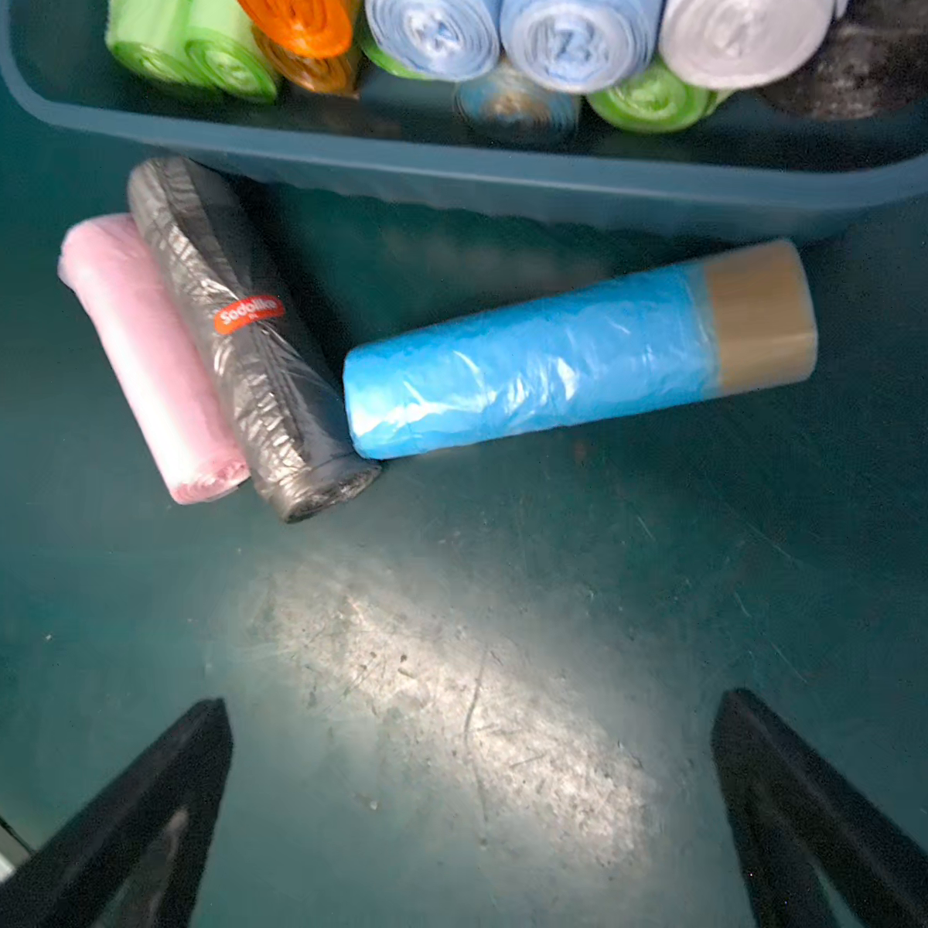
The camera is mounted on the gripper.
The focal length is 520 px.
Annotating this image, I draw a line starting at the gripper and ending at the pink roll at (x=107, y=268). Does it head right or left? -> left
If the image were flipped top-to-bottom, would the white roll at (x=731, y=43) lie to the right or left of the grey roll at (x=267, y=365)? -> right
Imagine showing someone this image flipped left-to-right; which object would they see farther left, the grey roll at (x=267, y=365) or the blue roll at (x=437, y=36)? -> the blue roll
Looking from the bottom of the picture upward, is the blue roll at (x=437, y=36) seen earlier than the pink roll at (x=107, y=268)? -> no
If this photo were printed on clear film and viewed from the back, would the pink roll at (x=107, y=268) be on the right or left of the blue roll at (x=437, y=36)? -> right
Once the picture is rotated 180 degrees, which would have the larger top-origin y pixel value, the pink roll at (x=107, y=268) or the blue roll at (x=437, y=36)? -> the blue roll
